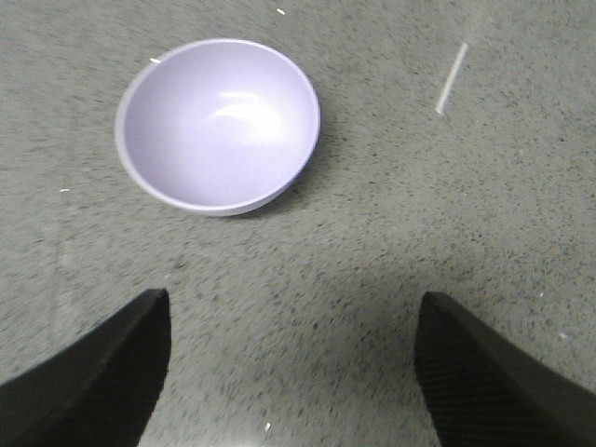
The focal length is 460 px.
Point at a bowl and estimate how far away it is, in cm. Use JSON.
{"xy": [218, 121], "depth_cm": 36.0}
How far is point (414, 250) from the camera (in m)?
0.335
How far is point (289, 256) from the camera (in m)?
0.332
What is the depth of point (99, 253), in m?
0.334
